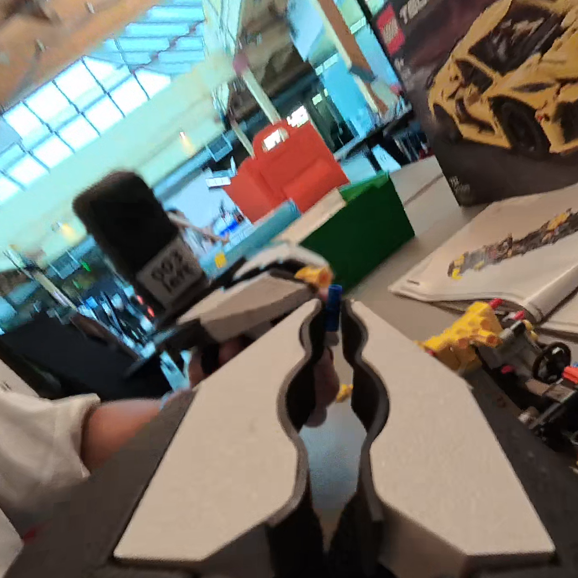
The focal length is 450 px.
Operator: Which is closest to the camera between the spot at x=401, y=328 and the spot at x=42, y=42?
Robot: the spot at x=401, y=328
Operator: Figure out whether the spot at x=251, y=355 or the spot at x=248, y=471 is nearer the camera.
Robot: the spot at x=248, y=471
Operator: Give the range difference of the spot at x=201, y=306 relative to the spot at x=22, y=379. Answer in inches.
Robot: -19.4 inches
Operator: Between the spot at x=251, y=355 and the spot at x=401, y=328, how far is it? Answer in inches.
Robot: 13.9 inches
